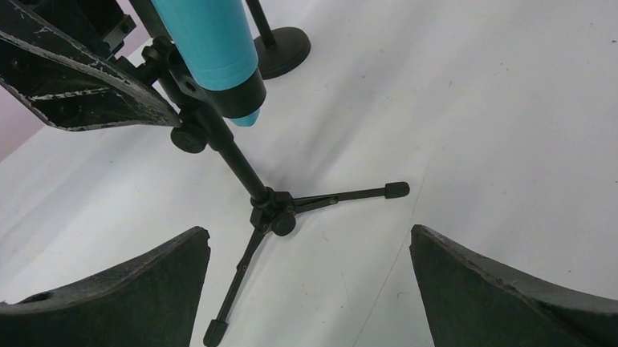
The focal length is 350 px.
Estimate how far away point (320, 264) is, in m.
0.296
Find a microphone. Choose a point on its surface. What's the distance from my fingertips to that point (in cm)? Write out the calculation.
Where the fingertips would meet: at (309, 233), depth ≈ 14.9 cm
Microphone: at (206, 23), depth ≈ 13.3 cm
Ahead = object depth - fingertip depth = 13.3 - 14.9 = -1.6 cm
Right of the fingertips ≈ -4.0 cm
Down from the fingertips ≈ -8.3 cm
Straight-line distance = √(ahead² + right² + down²) = √((-1.6)² + (-4.0)² + (-8.3)²) = 9.4 cm
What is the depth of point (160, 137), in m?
0.484
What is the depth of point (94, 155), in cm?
51.0
